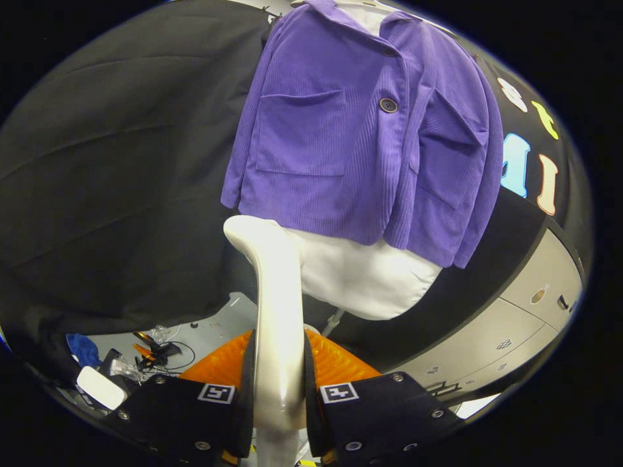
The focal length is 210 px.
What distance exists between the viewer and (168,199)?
0.649 meters

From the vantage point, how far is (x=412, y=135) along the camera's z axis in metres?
0.177

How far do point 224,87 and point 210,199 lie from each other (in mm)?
554

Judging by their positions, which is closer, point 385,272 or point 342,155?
point 342,155

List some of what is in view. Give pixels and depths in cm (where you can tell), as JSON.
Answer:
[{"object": "white garment steamer", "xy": [274, 305]}, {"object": "purple jacket", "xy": [363, 136], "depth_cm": 21.0}]

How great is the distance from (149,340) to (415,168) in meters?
1.295

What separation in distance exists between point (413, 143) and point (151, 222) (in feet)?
2.719

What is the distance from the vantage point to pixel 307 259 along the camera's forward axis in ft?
0.978

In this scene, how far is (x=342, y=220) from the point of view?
0.252 m

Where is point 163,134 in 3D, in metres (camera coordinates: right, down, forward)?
(-0.486, -0.404, 0.521)

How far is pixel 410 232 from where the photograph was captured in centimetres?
23.8

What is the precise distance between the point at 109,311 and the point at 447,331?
1.231 m

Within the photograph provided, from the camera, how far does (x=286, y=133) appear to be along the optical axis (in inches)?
9.73

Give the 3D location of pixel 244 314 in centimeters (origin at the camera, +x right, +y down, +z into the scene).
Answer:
(-37.5, 53.7, 110.0)

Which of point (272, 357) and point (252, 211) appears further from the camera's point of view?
point (252, 211)

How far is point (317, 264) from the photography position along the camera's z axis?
296mm

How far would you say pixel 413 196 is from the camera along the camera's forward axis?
195mm

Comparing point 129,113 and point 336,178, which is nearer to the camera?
point 336,178
